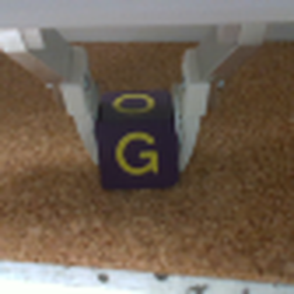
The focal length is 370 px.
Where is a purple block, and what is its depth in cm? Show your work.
Position in the image: (134, 134)
Opposite edges: (99, 140), (176, 140)
Apparent size = 176 − 99 = 77 px
Actual size ≈ 3.5 cm
Distance = focal length × actual size ÷ apparent size = 370 × 3.5 ÷ 77 = 16.8 cm
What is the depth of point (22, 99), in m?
0.265
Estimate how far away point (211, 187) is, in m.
0.167
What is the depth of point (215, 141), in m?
0.201
